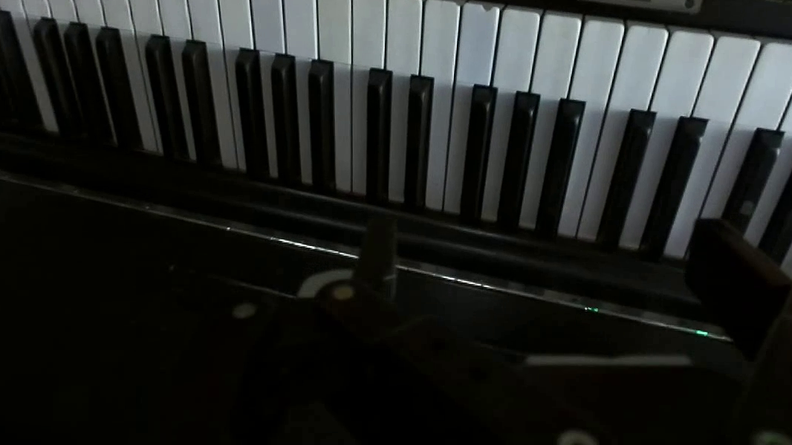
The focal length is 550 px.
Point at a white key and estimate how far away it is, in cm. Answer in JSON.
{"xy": [689, 44], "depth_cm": 30.2}
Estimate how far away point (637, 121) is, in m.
0.324
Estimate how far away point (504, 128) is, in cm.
35.1
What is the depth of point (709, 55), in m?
0.302
